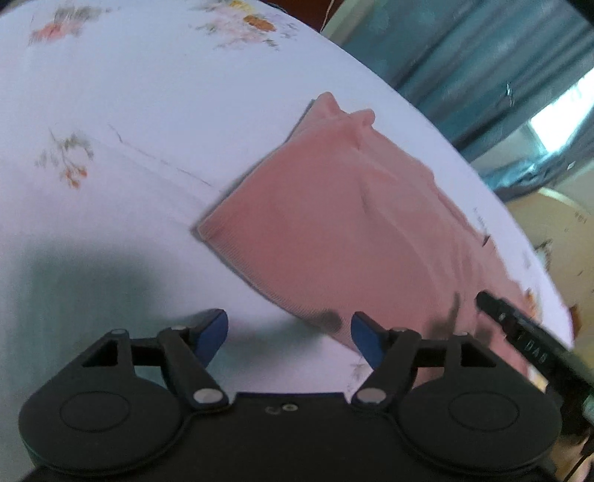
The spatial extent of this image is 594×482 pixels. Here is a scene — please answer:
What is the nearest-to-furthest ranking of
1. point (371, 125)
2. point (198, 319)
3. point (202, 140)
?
point (198, 319) < point (202, 140) < point (371, 125)

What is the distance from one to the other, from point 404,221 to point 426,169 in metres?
0.143

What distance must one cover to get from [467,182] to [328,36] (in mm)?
1162

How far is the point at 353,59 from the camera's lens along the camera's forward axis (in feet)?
1.438

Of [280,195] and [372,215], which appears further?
[372,215]

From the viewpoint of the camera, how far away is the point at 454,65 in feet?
2.927

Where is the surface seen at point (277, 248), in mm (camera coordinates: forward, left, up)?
(174, 9, 3)

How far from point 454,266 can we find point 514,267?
0.308m

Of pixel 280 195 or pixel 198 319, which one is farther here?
pixel 280 195

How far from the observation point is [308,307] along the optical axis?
16.7cm

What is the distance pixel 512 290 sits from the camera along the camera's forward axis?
14.26 inches

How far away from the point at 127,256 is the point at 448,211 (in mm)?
365

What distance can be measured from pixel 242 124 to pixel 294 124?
0.057 m

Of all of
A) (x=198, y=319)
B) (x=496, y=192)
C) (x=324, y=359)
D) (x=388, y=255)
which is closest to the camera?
(x=198, y=319)

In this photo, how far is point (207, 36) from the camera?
251 mm

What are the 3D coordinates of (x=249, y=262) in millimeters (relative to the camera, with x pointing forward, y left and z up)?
(161, 25, -6)

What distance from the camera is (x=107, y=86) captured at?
0.157m

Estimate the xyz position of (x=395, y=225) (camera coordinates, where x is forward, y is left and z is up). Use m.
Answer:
(0.238, -0.094, 0.025)

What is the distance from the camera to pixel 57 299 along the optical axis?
0.330 ft

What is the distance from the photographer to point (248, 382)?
0.132 m

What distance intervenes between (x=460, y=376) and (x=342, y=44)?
1519mm

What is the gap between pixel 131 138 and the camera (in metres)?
0.154

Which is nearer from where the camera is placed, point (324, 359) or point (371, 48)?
point (324, 359)
